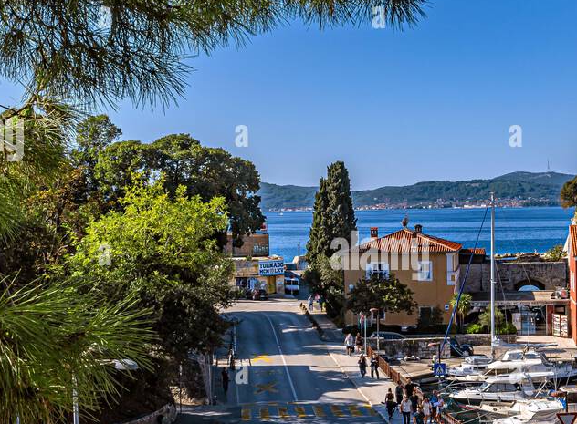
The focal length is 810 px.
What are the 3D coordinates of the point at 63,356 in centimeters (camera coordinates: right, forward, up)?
(-82, 304, -54)

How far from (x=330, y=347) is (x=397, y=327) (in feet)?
20.3

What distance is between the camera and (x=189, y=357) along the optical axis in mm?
43157

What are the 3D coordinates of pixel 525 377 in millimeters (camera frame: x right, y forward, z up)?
(12948, 42526, -9062)

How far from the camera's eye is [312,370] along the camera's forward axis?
1976 inches

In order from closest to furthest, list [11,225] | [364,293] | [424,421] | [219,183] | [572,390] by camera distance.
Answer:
[11,225], [424,421], [572,390], [364,293], [219,183]

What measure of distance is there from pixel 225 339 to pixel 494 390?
1047 inches

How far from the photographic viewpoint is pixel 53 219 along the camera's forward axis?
40.9 metres

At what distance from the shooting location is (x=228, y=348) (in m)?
59.1

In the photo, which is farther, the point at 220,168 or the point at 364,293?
the point at 220,168

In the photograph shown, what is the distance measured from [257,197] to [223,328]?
1595 inches

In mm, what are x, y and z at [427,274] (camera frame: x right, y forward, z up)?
(10805, 61862, -4808)

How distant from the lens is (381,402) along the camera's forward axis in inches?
1584

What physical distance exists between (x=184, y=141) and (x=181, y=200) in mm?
26580

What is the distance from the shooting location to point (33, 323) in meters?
2.94

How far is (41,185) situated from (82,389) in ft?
7.40

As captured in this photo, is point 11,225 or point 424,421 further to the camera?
point 424,421

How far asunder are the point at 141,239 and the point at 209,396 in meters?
9.71

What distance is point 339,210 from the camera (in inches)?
2961

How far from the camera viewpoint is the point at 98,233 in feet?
126

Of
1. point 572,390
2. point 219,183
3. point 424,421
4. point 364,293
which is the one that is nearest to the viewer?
point 424,421

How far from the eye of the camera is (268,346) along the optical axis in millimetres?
59947
